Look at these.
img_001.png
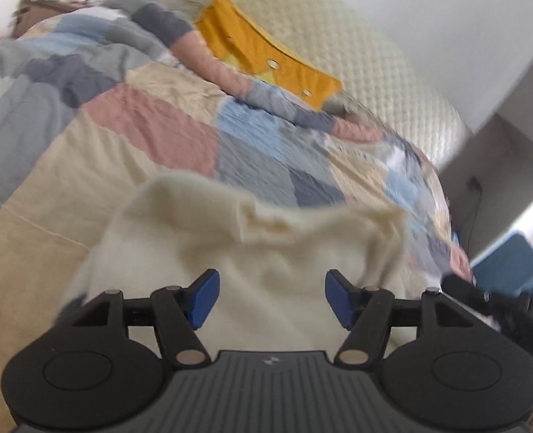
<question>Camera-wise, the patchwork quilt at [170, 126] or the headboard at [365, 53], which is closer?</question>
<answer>Going with the patchwork quilt.</answer>
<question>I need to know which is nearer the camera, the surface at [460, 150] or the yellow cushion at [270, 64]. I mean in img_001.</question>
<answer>That's the yellow cushion at [270, 64].</answer>
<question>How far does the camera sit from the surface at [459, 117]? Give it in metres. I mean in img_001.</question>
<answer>It's roughly 1.282 m from the lens.</answer>
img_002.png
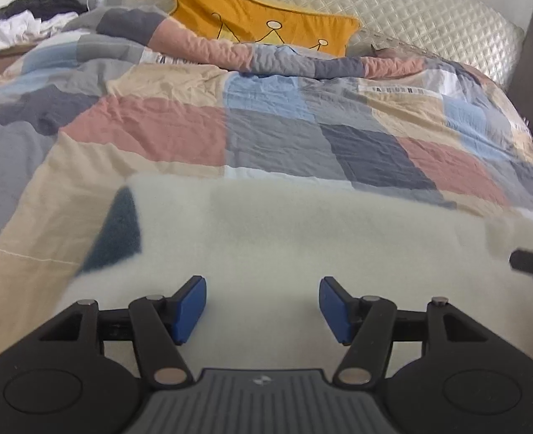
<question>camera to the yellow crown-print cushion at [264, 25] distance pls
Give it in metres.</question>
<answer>Maybe 0.883 m.</answer>
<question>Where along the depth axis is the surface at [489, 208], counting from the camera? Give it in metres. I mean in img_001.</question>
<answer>1.513 m, roughly.</answer>
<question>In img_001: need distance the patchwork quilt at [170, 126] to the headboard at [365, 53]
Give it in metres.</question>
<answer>Somewhere around 1.052 m.</answer>
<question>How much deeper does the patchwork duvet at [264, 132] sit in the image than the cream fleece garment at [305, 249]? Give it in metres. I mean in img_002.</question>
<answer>by 0.276 m</answer>
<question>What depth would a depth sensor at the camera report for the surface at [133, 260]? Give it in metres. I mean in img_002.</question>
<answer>0.194 m or so.</answer>
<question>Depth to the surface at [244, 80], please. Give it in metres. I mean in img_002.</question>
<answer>0.667 m or so.</answer>
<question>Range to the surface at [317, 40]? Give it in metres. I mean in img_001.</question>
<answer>Roughly 1.025 m from the viewpoint.</answer>
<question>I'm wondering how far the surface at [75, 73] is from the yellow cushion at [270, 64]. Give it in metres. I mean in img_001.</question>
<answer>My estimate is 0.746 m.</answer>
